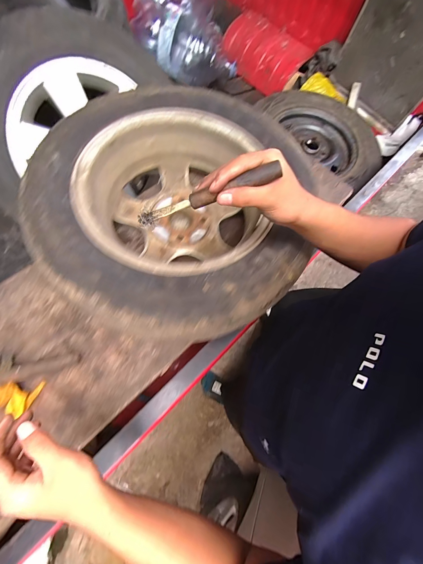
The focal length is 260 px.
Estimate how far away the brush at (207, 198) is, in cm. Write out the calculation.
Opposite edges: (140, 223), (281, 168)
Real size parallel to the image plane ≈ 17.2 cm
Apparent size = √((281 - 140)² + (223 - 168)²) = 151 px
Depth = focal length · real size / apparent size = 260 · 17.2 / 151 = 29.6 cm
